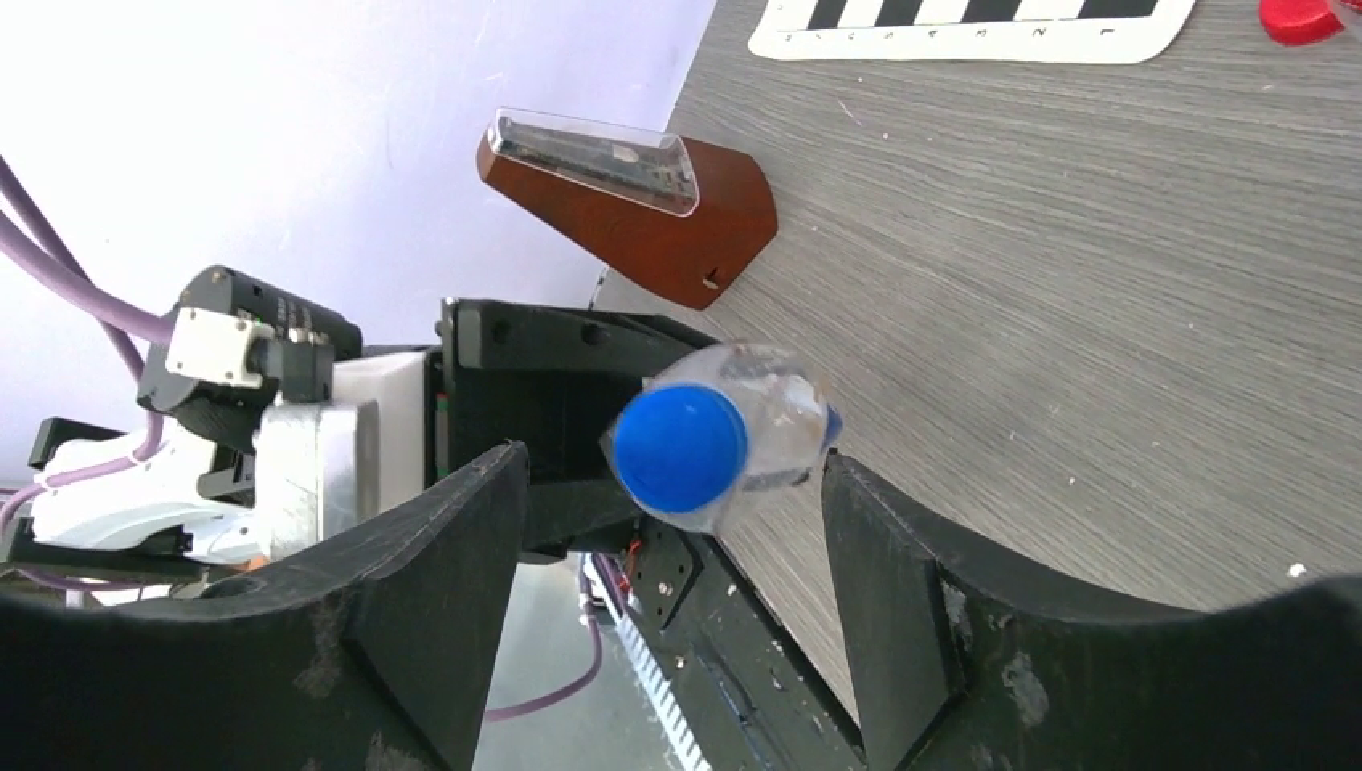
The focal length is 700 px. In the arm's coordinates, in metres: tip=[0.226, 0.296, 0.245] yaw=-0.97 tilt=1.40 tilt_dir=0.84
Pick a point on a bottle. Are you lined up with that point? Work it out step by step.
Bottle: at (725, 432)
Where the gripper would land if it went straight down: (702, 472)
Offset right in the image: about 0.004 m
Offset up in the image: about 0.008 m
Image right, in the arm's axes = (cos(yaw), sin(yaw)) = (cos(-0.97), sin(-0.97)) = (0.565, -0.825)
Image up, in the arm's axes = (-sin(yaw), cos(yaw)) = (0.825, 0.565)
Move = offset right * image right + offset up * image up = 0.004 * (0.565, -0.825) + 0.008 * (0.825, 0.565) = (0.009, 0.001) m
Goal = tip + move = (0.226, 0.296) + (0.009, 0.001) = (0.235, 0.297) m
Length of the move = sqrt(0.009^2 + 0.001^2) = 0.009 m
Lined up (within 0.02 m)? 0.009 < 0.02, so yes
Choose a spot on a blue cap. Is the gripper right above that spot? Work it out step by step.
Blue cap: at (678, 442)
Where the gripper would land if it went straight down: (702, 472)
Offset right in the image: about -0.004 m
Offset up in the image: about 0.007 m
Image right, in the arm's axes = (cos(yaw), sin(yaw)) = (cos(-0.97), sin(-0.97)) = (0.565, -0.825)
Image up, in the arm's axes = (-sin(yaw), cos(yaw)) = (0.825, 0.565)
Move = offset right * image right + offset up * image up = -0.004 * (0.565, -0.825) + 0.007 * (0.825, 0.565) = (0.004, 0.007) m
Goal = tip + move = (0.226, 0.296) + (0.004, 0.007) = (0.230, 0.303) m
Length of the move = sqrt(0.004^2 + 0.007^2) = 0.008 m
Lined up (within 0.02 m)? 0.008 < 0.02, so yes
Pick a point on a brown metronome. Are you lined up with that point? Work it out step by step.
Brown metronome: at (654, 196)
Where the gripper would land if it went straight down: (702, 472)
Offset right in the image: about -0.206 m
Offset up in the image: about 0.258 m
Image right, in the arm's axes = (cos(yaw), sin(yaw)) = (cos(-0.97), sin(-0.97)) = (0.565, -0.825)
Image up, in the arm's axes = (-sin(yaw), cos(yaw)) = (0.825, 0.565)
Move = offset right * image right + offset up * image up = -0.206 * (0.565, -0.825) + 0.258 * (0.825, 0.565) = (0.096, 0.316) m
Goal = tip + move = (0.226, 0.296) + (0.096, 0.316) = (0.322, 0.612) m
Length of the move = sqrt(0.096^2 + 0.316^2) = 0.330 m
Lined up (within 0.02 m)? 0.330 >= 0.02, so no
